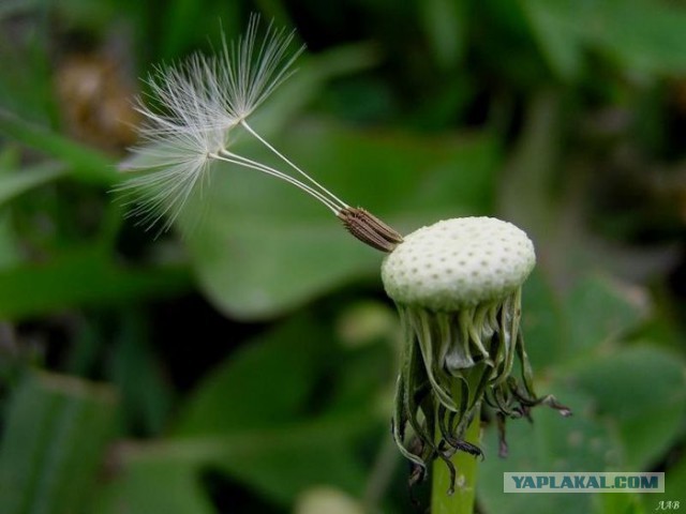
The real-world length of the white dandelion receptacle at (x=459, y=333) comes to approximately 1.0 centimetres.
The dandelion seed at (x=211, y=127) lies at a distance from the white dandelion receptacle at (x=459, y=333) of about 1.7 centimetres.
